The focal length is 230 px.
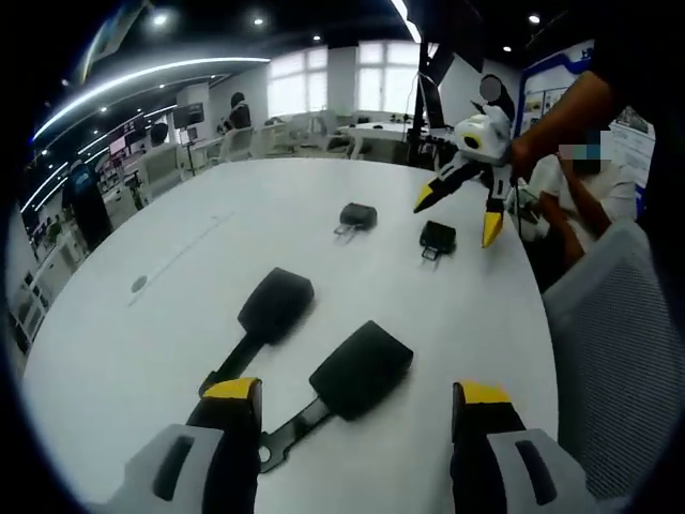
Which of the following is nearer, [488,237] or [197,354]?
[197,354]

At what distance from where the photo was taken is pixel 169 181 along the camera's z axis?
1494 millimetres

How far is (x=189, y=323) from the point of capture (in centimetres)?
22.3

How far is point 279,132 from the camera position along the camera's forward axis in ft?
10.534

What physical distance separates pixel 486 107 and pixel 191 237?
57.4 centimetres

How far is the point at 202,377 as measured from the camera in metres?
0.176

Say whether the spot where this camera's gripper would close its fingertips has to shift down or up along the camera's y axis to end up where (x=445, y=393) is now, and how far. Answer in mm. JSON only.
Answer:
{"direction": "down", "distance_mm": 48}

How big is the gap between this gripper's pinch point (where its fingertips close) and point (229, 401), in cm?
6.9

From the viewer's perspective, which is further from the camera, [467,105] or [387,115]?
[387,115]

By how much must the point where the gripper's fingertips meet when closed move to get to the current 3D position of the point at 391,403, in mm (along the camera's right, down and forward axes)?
(29, 50, 52)

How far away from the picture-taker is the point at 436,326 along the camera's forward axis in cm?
22.5

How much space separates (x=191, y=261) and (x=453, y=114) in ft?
12.173

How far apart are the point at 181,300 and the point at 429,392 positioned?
325 millimetres

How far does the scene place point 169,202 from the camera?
0.563m

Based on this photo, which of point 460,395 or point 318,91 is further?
point 318,91

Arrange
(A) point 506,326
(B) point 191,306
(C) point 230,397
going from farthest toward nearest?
(B) point 191,306, (A) point 506,326, (C) point 230,397

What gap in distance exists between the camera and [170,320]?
0.223m

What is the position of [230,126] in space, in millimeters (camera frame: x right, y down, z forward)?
(-1431, -1732, 1953)

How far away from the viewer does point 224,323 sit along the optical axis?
227mm

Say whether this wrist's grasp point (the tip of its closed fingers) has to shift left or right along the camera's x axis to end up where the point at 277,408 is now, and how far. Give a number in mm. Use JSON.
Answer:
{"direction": "left", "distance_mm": 68}

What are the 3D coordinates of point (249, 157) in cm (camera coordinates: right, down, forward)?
(-128.8, -146.2, 235.9)

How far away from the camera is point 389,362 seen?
0.168 metres

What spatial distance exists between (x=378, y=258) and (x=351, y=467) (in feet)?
0.825

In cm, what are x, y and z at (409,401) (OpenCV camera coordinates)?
(4.9, 10.8, 16.8)

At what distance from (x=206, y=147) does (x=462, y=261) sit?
11.615ft

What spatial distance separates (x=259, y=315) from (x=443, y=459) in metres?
0.213

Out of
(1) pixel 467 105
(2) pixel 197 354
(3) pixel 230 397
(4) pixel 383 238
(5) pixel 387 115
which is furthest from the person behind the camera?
(5) pixel 387 115
